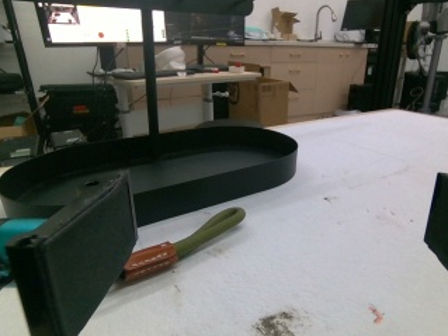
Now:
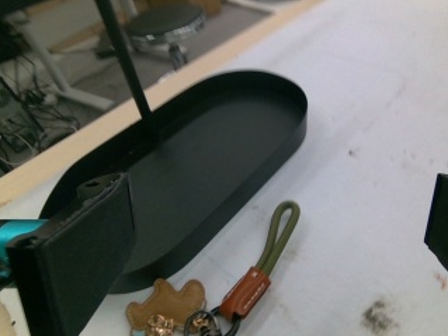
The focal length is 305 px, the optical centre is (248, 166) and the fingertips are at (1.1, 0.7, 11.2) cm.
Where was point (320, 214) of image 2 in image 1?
[267, 231]
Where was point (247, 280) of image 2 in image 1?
[153, 248]
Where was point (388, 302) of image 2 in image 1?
[297, 317]
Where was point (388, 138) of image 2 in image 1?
[371, 197]
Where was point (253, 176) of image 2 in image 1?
[213, 180]
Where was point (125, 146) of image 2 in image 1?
[126, 156]
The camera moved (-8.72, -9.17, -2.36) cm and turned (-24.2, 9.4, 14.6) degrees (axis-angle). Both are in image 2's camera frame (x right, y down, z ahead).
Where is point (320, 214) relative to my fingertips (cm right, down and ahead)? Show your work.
Same point in image 1: (267, 231)
Lens distortion: small
With the camera's turn undone = (267, 231) rotated by (24.2, -9.4, -14.6) degrees = (216, 101)
Disparity in y = 101 - 214 = -113 px
Pixels from centre = 101 - 166 = -65 px
Depth = (focal length × move down - pixels from centre × move ahead) / disparity = (305 × (-9.17) - (-65) × (-2.36)) / (-113) = (-2796.85 - 153.4) / (-113) = -2950.25 / (-113) = 26.1 cm
Right of the camera = (x - centre x) × depth / focal length = (320 - 248) × 26.1 / 305 = 6.2 cm
Down from the camera = (y - centre y) × depth / focal length = (214 - 166) × 26.1 / 305 = 4.1 cm
Offset = (right, down, depth) - fingertips = (6.2, 4.1, 26.1) - (1.1, 0.7, 11.2) = (5.1, 3.4, 14.9) cm
If I closed now, would that point be between the fingertips? no
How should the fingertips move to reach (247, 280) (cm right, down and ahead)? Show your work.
Same point in image 1: (153, 248)
Lens distortion: small
With the camera's turn undone = (153, 248) rotated by (24.2, -9.4, -14.6) degrees = (108, 147)
Disparity in x = 108 - 247 = -139 px
Pixels from centre = 108 - 248 = -140 px
Depth = (focal length × move right - pixels from centre × move ahead) / disparity = (305 × (-8.72) - (-140) × (-2.36)) / (-139) = (-2659.6 - 330.4) / (-139) = -2990 / (-139) = 21.5 cm
Right of the camera = (x - centre x) × depth / focal length = (247 - 248) × 21.5 / 305 = -0.1 cm
Down from the camera = (y - centre y) × depth / focal length = (280 - 166) × 21.5 / 305 = 8.0 cm
Offset = (right, down, depth) - fingertips = (-0.1, 8.0, 21.5) - (1.1, 0.7, 11.2) = (-1.2, 7.3, 10.3) cm
If I closed now, would that point be between the fingertips? no
